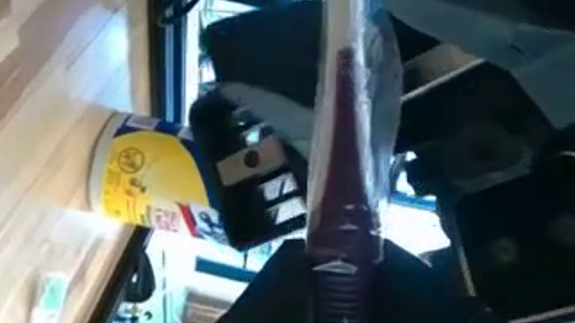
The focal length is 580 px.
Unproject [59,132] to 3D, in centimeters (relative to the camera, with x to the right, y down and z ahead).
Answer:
(-18.3, -2.3, 46.7)

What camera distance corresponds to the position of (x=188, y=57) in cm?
71.6

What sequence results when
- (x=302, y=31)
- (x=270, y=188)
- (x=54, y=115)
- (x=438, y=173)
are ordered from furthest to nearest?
(x=54, y=115) → (x=270, y=188) → (x=438, y=173) → (x=302, y=31)

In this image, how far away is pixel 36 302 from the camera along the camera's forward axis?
491mm

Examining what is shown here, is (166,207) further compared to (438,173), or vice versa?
(166,207)

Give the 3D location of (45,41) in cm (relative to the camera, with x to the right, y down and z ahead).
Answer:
(-17.1, -8.5, 40.9)

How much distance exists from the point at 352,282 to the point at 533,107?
0.316 ft

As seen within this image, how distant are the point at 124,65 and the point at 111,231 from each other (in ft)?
0.632

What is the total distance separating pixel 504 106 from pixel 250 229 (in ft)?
0.304

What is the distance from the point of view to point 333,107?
88mm

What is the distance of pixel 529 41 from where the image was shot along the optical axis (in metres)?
0.119

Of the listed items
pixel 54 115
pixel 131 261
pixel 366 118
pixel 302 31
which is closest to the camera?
pixel 366 118

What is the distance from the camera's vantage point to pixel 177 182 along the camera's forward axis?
53.5 cm

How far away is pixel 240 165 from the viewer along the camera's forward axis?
200 millimetres

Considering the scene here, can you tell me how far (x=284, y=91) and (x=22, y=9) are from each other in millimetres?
312

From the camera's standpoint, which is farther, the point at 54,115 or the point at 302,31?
the point at 54,115

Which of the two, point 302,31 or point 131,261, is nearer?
point 302,31

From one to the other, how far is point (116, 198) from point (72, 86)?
4.83 inches

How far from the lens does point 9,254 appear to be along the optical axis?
42.8 cm

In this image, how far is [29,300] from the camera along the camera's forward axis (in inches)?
18.75

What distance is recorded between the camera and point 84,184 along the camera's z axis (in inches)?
21.31

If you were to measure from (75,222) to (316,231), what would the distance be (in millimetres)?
492

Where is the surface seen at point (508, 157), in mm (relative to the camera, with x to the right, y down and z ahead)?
(63, -1, 166)
